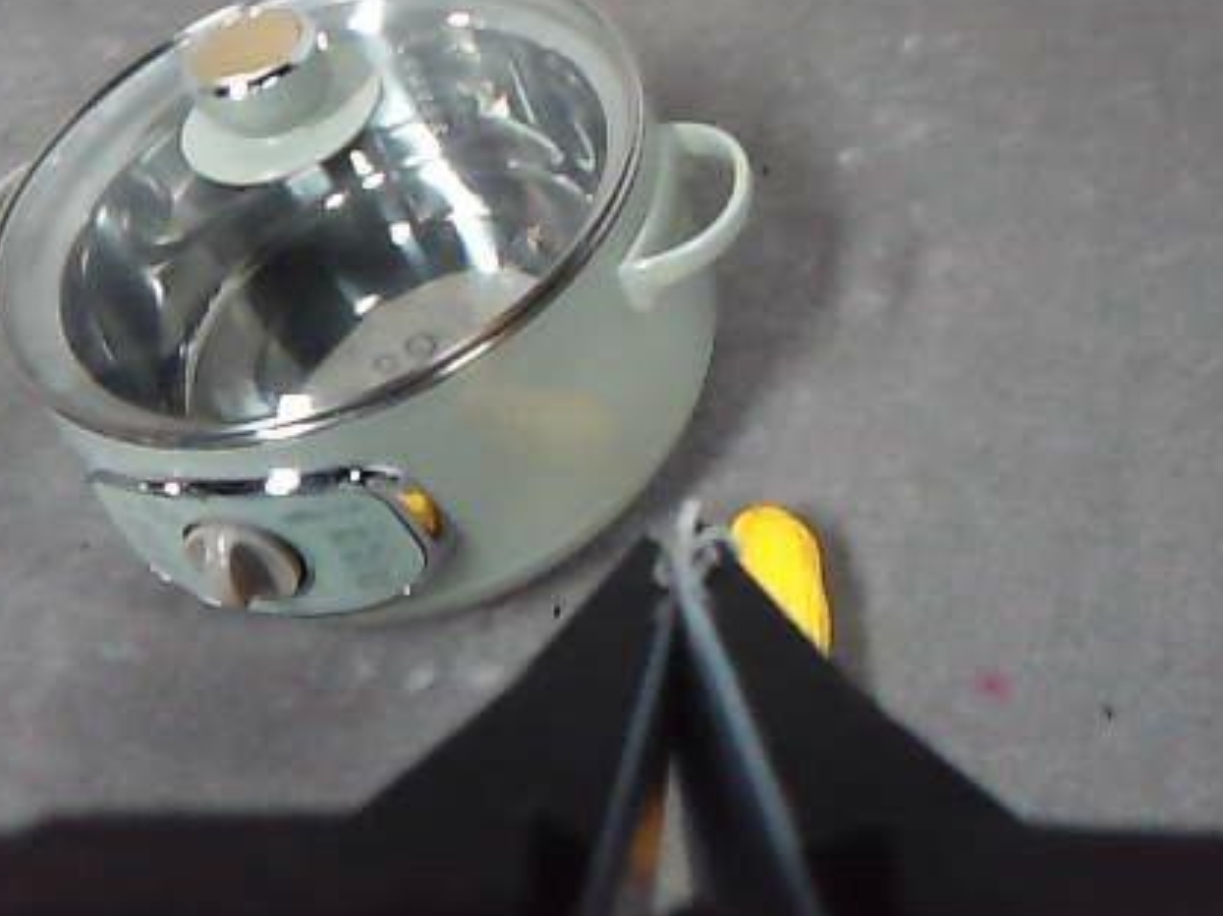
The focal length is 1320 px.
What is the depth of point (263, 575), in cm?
42.8
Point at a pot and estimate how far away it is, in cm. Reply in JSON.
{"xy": [352, 290], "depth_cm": 57.1}
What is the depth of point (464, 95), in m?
0.536
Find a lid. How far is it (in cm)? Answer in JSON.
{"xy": [310, 201], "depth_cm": 54.7}
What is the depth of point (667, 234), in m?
0.454
